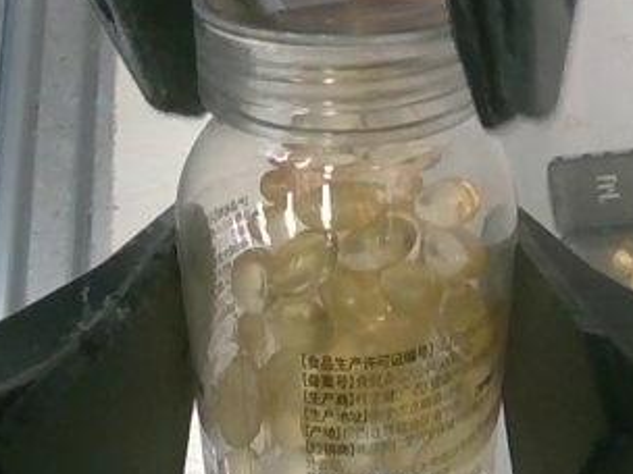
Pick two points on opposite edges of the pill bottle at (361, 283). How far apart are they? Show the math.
Actual size ≈ 4.7 cm
Opposite edges: (184, 283), (511, 283)
Size in the image = 511 − 184 = 327 px
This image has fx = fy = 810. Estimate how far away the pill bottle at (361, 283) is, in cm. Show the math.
Distance from the camera = focal length × actual size ÷ size in the image = 810 × 4.7 ÷ 327 = 11.6 cm
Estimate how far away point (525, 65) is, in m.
0.09
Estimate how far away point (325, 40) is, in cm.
9.7
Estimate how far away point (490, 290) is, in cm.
11.4
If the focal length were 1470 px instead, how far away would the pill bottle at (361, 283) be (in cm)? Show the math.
Distance from the camera = focal length × actual size ÷ size in the image = 1470 × 4.7 ÷ 327 = 21.1 cm
